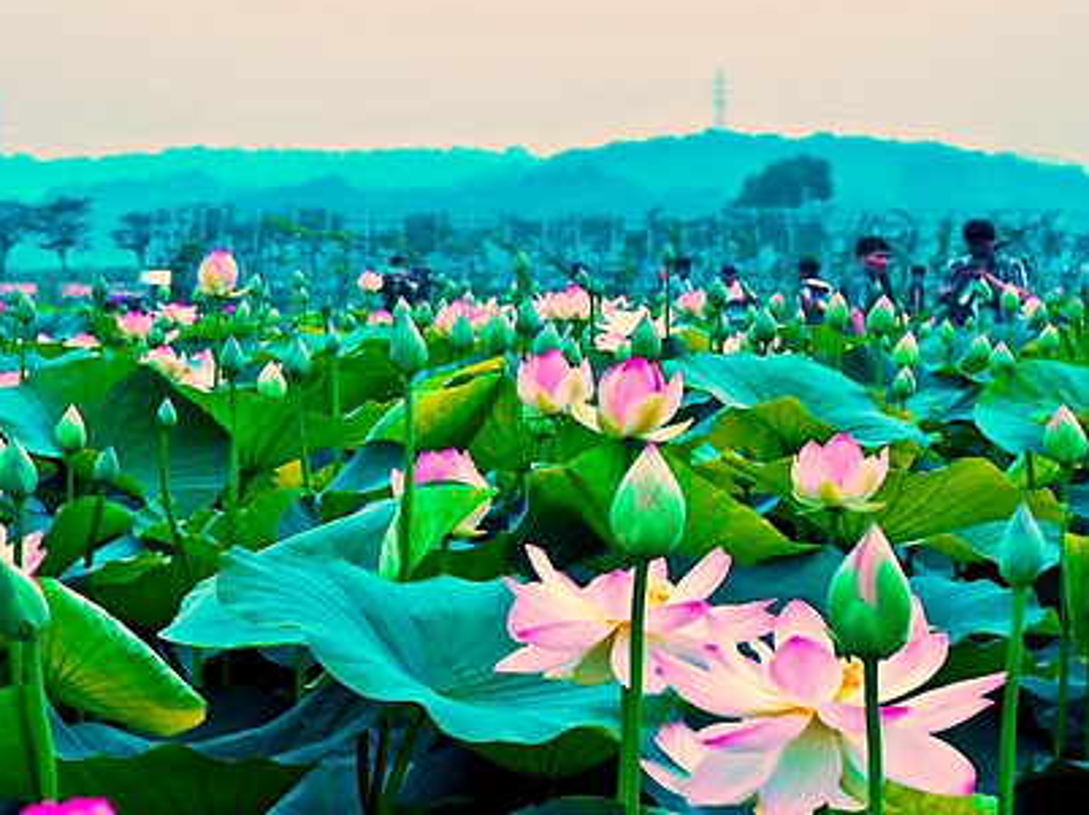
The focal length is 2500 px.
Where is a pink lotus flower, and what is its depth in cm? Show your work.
Pixel: (605, 621)
Opposite edges: (510, 632), (765, 607)
Size in pixels = sqrt((765 - 510)**2 + (632 - 607)**2) = 256 px
True size ~ 20.9 cm
Distance from the camera = focal length * true size / size in pixels = 2500 * 20.9 / 256 = 204.1 cm
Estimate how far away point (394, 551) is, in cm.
254.6
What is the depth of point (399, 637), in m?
2.316
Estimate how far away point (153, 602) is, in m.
2.802
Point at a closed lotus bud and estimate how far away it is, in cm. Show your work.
Pixel: (870, 599)
Opposite edges: (868, 659), (873, 526)
Size in pixels = sqrt((873 - 868)**2 + (659 - 526)**2) = 133 px
True size ~ 9.6 cm
Distance from the camera = focal length * true size / size in pixels = 2500 * 9.6 / 133 = 180.5 cm
